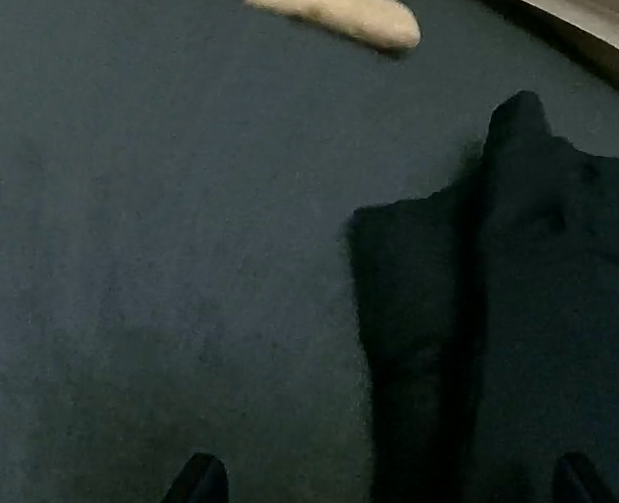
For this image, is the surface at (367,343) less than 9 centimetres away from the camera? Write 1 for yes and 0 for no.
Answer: 0
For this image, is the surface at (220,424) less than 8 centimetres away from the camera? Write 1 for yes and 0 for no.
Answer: 0
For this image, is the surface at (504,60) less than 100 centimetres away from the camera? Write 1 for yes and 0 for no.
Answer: 1
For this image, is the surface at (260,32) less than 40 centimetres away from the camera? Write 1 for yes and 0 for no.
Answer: 1
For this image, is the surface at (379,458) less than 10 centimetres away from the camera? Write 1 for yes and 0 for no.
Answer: 0
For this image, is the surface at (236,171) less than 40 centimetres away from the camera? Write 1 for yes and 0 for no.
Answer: 1
